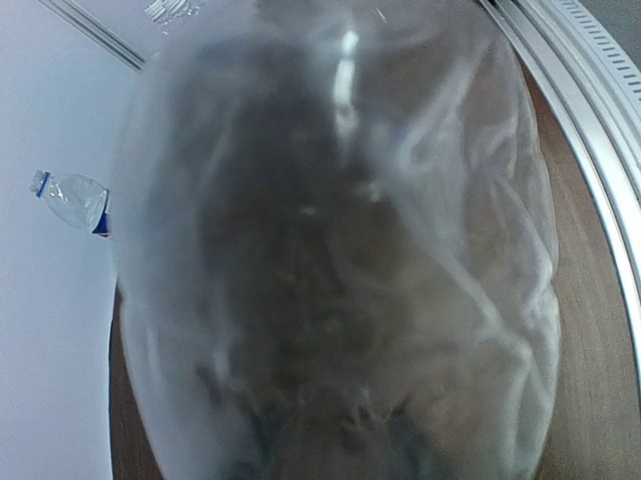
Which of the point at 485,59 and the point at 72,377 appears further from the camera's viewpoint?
the point at 72,377

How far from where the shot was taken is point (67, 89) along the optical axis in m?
0.504

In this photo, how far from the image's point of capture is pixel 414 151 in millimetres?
282

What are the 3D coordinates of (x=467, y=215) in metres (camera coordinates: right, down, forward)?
(0.117, -0.029, 0.267)

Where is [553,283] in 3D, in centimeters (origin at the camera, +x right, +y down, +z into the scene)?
(17.8, 2.6, 22.7)

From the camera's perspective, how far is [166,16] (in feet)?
1.269

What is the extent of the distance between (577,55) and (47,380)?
2.838 ft

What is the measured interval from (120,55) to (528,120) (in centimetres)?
87.9

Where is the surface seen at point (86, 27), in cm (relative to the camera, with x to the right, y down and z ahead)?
(-57.6, -53.0, 53.4)

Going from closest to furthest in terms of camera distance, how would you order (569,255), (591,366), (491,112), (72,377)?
(591,366)
(569,255)
(491,112)
(72,377)

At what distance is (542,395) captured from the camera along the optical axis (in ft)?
0.668

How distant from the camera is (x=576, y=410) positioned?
0.617 feet

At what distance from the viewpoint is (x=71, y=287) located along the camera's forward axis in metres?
0.477

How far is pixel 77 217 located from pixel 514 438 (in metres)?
0.488

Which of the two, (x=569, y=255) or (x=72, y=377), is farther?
(x=72, y=377)

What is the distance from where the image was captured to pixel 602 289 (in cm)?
20.5

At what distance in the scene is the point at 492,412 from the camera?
0.214 meters

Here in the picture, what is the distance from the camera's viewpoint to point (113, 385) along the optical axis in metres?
0.459

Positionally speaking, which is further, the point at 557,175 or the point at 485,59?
the point at 485,59

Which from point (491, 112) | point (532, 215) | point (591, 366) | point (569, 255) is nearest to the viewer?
point (591, 366)

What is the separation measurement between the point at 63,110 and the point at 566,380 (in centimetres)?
86.6

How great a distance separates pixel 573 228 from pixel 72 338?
27.95 inches

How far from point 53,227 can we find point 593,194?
0.758 meters
